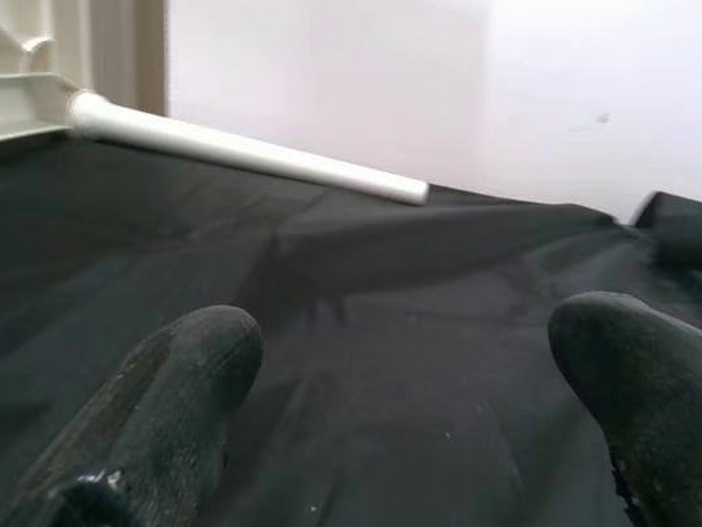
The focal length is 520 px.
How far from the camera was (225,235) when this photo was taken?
0.402m

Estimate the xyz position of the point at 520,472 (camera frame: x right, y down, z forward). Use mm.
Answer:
(75, 93, 228)

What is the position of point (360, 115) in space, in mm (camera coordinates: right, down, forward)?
(12, -185, 651)

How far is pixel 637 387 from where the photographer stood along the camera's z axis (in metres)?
0.074

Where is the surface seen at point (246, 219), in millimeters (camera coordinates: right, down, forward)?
(-89, -38, 444)

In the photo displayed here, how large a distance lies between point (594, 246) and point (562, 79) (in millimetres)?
224

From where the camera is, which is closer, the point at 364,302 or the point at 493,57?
the point at 364,302

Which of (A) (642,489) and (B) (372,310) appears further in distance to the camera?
(B) (372,310)

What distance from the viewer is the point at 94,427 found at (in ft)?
0.206

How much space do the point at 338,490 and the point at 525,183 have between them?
0.538 metres

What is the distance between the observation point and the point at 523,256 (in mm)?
472

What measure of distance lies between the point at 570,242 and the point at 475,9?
0.296 metres

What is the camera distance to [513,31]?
1.984 feet

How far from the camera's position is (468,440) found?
24.2 cm

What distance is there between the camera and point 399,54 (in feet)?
2.055

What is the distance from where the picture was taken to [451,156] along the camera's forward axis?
25.72 inches

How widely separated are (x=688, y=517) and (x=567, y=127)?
2.085ft

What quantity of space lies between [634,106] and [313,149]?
39.1 cm

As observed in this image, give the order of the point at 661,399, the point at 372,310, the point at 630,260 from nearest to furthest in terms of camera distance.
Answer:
the point at 661,399 → the point at 372,310 → the point at 630,260

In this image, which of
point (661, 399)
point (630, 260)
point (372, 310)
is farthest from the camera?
point (630, 260)

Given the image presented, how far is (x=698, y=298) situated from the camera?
1.454 feet

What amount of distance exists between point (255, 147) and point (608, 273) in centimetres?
38.9
